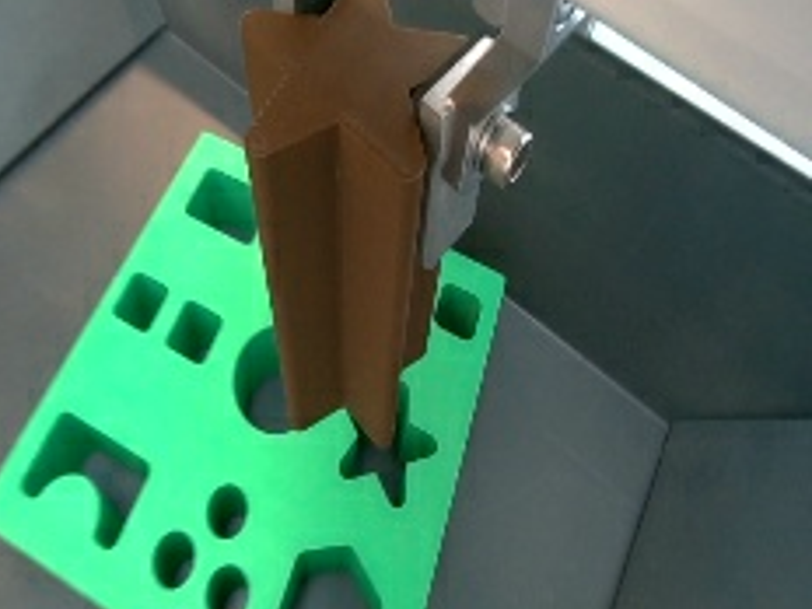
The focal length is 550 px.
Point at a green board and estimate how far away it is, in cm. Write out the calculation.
Location: (155, 474)
Edges: (90, 325), (442, 534)
Size in pixels = √((442 − 90)² + (534 − 325)²) = 409 px
True size ≈ 22.7 cm
Depth = focal length × true size / size in pixels = 550 × 22.7 / 409 = 30.5 cm
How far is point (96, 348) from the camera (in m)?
0.327
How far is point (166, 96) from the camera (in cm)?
48.0
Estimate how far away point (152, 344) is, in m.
0.329
